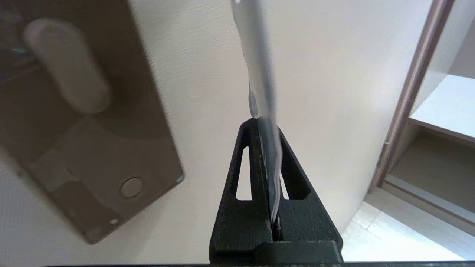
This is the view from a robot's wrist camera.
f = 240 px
**Question:** Exceeds 0.05 meters in width: the door handle? Write 1 for yes and 0 for no.
**Answer:** 0

**Question:** i need the depth for the door handle
Report lengths in m. Use a full sentence.
**Answer:** The distance between the camera and the door handle comes out to 0.128 meters.

